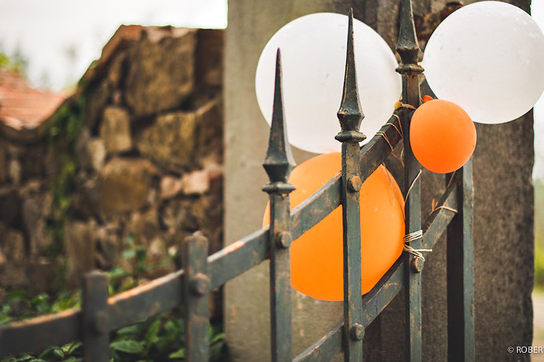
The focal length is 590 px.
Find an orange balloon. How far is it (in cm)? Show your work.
Pixel: (328, 231)
Edges: (321, 298), (382, 165)
Span in pixels = sqrt((382 - 321)^2 + (298 - 165)^2) = 146 px
Real span: about 24.9 cm
Depth = focal length * real span / span in pixels = 590 * 24.9 / 146 = 100.6 cm
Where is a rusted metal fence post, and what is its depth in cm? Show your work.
Pixel: (351, 201)
Edges: (351, 9), (355, 361)
Span in pixels = sqrt((355 - 351)^2 + (361 - 9)^2) = 352 px
Real span: about 57.4 cm
Depth = focal length * real span / span in pixels = 590 * 57.4 / 352 = 96.2 cm
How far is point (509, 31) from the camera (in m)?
1.005
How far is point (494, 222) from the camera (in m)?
1.459
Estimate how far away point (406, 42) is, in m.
1.046
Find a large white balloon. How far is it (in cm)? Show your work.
Pixel: (325, 79)
Edges: (256, 83), (398, 74)
Span in pixels = sqrt((398 - 256)^2 + (83 - 74)^2) = 142 px
Real span: about 25.7 cm
Depth = focal length * real span / span in pixels = 590 * 25.7 / 142 = 106.8 cm
